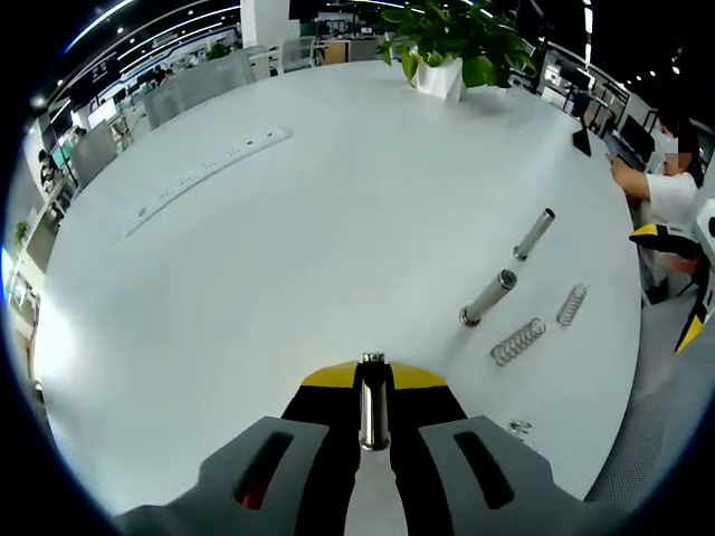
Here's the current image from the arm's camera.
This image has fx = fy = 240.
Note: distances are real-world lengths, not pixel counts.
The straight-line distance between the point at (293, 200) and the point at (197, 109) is 28.2 inches.
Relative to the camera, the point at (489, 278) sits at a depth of 7.0 inches.
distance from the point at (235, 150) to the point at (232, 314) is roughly 10.7 inches
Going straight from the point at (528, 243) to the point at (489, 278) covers 2.0 inches.
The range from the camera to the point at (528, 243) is 6.9 inches.
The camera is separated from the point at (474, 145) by 12.4 inches.
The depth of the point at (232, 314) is 6.1 inches.
